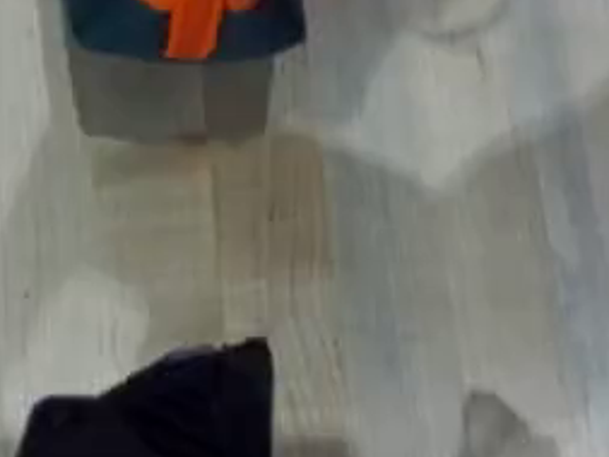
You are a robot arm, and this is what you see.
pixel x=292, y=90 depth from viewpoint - 37.0 cm
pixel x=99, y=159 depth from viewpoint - 34.8 cm
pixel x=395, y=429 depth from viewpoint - 33.0 cm
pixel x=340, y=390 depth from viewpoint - 33.2 cm
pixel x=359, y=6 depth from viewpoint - 38.7 cm
